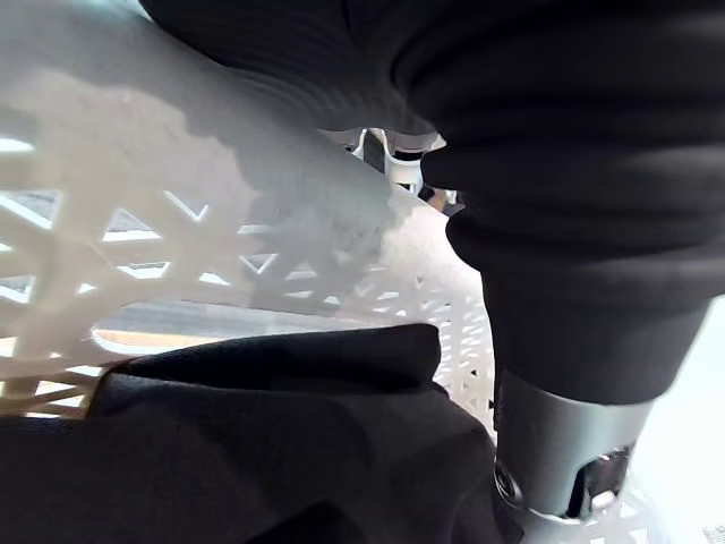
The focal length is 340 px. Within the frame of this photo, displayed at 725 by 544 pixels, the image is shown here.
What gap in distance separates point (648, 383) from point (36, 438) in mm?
115

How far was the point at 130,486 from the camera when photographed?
66 mm

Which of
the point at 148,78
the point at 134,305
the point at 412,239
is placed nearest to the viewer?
the point at 148,78

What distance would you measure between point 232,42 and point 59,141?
0.124 feet

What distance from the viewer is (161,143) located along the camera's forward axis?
70 millimetres

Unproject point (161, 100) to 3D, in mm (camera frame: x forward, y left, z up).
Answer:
(69, 43, 37)

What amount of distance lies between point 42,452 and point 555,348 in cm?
9.8

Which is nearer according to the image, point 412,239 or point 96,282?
point 96,282

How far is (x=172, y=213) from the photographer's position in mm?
75

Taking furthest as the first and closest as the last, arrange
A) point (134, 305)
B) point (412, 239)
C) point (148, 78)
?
point (412, 239) > point (134, 305) > point (148, 78)

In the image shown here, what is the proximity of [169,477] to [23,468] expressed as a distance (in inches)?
0.96

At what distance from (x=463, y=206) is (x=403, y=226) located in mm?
50

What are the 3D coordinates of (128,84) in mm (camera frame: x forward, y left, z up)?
(65, 47, 39)

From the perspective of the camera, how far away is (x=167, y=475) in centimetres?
7.1

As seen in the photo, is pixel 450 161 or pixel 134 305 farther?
pixel 134 305

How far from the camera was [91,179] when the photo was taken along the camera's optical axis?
0.065 m

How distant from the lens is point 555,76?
45 mm

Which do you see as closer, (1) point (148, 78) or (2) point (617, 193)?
(2) point (617, 193)

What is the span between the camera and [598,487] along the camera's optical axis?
0.076 metres

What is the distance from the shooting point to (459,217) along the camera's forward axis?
72 millimetres

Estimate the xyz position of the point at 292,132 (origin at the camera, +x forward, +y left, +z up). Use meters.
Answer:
(0.090, 0.021, 0.040)

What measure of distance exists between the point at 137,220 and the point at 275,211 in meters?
0.030

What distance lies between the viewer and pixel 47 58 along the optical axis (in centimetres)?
5.7
